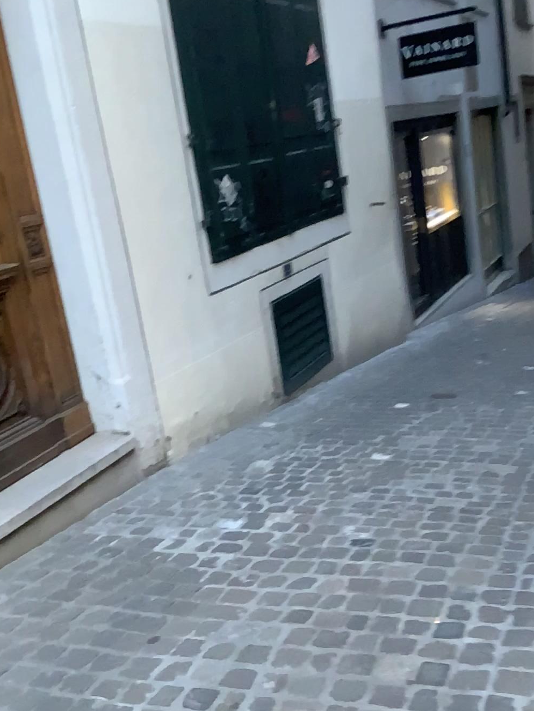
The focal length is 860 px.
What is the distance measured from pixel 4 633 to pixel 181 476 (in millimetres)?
1425

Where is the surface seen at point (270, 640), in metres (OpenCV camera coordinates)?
(0.01, 0.81, 2.44)

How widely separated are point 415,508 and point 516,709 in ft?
4.49

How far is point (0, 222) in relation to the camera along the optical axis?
360 cm

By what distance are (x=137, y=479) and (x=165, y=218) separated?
51.0 inches

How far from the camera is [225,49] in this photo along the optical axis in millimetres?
4789

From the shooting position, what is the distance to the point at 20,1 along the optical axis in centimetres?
360

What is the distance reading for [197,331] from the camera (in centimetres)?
452

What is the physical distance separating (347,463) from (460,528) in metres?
0.93

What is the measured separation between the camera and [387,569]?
2813 mm

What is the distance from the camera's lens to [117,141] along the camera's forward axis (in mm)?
3966

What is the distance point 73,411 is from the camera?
397 centimetres

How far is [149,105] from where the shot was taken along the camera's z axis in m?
4.13

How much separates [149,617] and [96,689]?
38cm

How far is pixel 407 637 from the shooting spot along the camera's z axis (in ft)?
7.77

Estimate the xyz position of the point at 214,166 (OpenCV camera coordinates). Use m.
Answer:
(-0.29, -1.02, 4.66)

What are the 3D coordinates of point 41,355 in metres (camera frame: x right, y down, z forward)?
(-0.99, 0.00, 3.79)

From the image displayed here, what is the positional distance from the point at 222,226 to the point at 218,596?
248 centimetres
